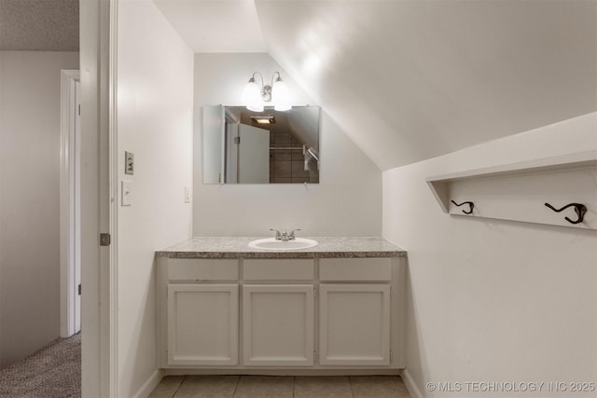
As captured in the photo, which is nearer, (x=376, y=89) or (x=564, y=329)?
(x=564, y=329)

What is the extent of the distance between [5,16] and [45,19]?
9.4 inches

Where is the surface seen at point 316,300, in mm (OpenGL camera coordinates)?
(109, -610, -1744)

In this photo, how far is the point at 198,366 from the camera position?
5.70ft

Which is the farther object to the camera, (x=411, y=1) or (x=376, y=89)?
(x=376, y=89)

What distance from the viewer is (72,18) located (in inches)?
75.7

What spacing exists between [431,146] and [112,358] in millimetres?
1711

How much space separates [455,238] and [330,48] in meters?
0.97

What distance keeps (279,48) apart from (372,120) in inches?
34.0

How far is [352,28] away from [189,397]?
1.99m

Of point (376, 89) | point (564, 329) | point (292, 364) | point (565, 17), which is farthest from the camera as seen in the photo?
point (292, 364)

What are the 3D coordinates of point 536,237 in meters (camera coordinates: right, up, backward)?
(0.60, -0.10, -0.73)

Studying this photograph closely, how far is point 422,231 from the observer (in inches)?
58.0

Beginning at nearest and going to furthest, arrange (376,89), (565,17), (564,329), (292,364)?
1. (565,17)
2. (564,329)
3. (376,89)
4. (292,364)

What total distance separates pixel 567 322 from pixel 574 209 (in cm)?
26

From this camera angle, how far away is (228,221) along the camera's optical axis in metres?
2.28

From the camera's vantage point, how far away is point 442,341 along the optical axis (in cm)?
126

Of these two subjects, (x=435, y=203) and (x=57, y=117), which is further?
(x=57, y=117)

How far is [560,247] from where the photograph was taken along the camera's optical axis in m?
0.67

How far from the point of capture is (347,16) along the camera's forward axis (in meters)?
1.02

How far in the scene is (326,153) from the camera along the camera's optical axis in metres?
2.27

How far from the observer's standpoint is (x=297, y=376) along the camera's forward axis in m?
1.82

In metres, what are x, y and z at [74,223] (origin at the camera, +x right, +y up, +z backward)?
(-1.81, -0.20, -2.34)
